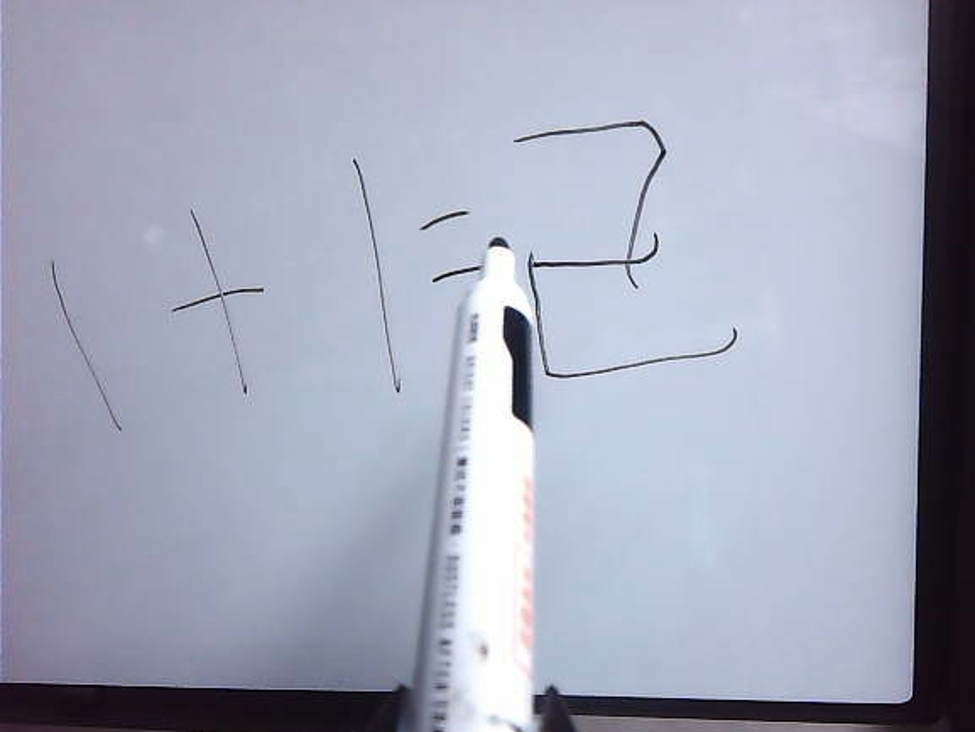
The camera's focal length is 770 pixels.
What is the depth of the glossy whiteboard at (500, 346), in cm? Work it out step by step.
True size ≈ 51.8 cm
Endpoints: (13, 341), (917, 351)
Size in the image = sqrt((917 - 13)^2 + (351 - 341)^2) = 904 px
Distance = focal length * true size / size in the image = 770 * 51.8 / 904 = 44.1 cm
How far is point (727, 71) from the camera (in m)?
0.340
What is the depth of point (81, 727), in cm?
57.7
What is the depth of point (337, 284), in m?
0.417
